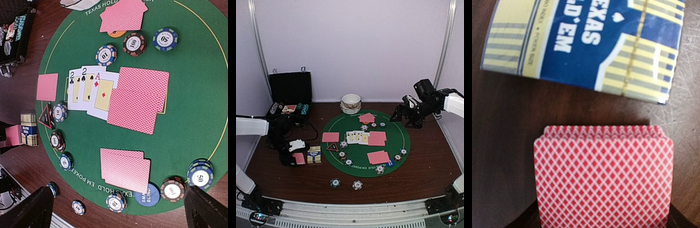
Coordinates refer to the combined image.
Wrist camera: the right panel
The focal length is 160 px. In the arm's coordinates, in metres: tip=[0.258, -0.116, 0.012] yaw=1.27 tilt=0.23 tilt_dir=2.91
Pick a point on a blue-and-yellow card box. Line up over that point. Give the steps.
Blue-and-yellow card box: pixel (586, 43)
Spot straight below the gripper: (602, 195)
Error right in the image ~ -0.007 m
Error up in the image ~ 0.089 m
Image right, in the arm's axes = (cos(yaw), sin(yaw)) = (cos(1.27), sin(1.27)) = (0.296, 0.955)
Image up, in the arm's axes = (-sin(yaw), cos(yaw)) = (-0.955, 0.296)
Move = error right * image right + error up * image up = -0.007 * (0.296, 0.955) + 0.089 * (-0.955, 0.296) = (-0.087, 0.020) m
New position = tip + move = (0.258, -0.116) + (-0.087, 0.020) = (0.171, -0.096) m
Distance to move = sqrt((-0.087)**2 + 0.020**2) = 0.089 m
Lined up to begin with (within 0.02 m)? 0.089 >= 0.02, so no
